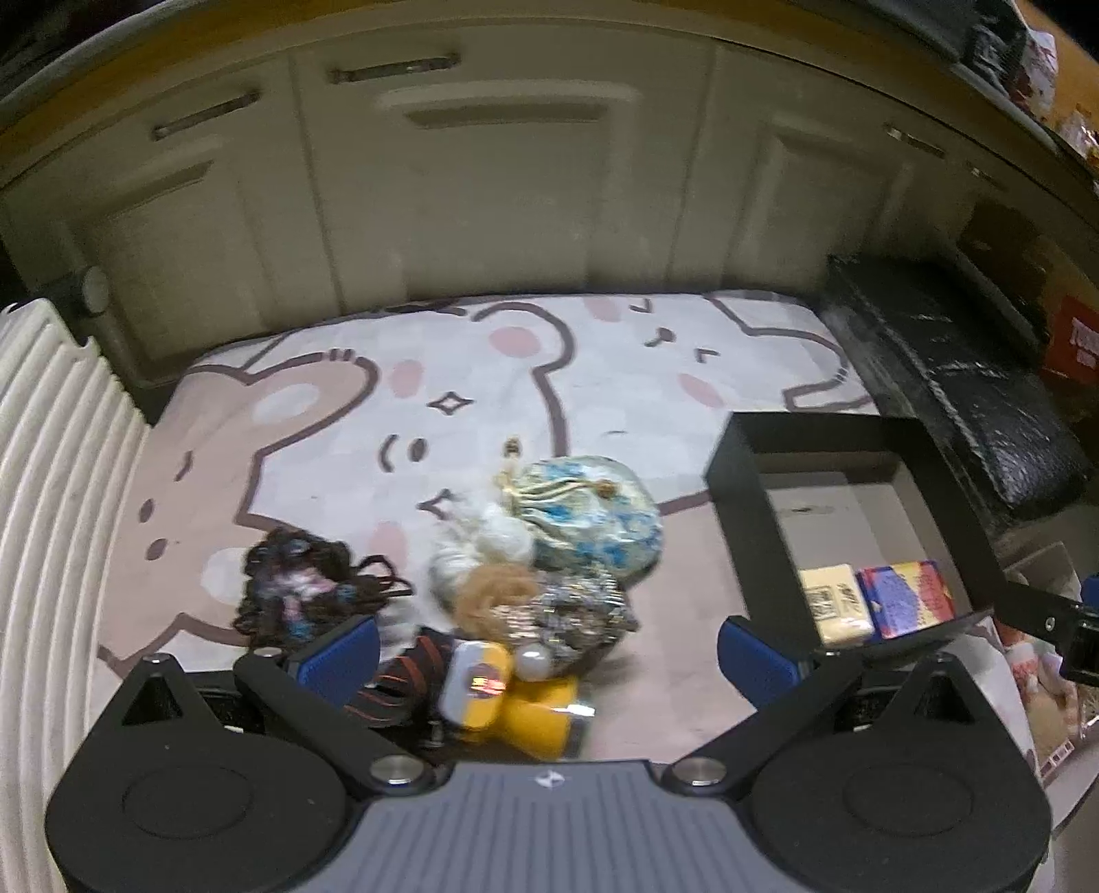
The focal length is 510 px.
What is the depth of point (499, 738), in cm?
23.5
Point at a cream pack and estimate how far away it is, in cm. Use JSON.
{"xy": [835, 605], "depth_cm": 28.7}
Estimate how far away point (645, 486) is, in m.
0.371
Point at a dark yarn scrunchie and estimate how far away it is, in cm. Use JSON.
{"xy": [303, 584], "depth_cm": 25.5}
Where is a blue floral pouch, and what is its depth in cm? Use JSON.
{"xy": [591, 516], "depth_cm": 31.2}
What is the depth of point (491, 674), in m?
0.219
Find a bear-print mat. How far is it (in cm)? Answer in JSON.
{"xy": [619, 358], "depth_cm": 45.3}
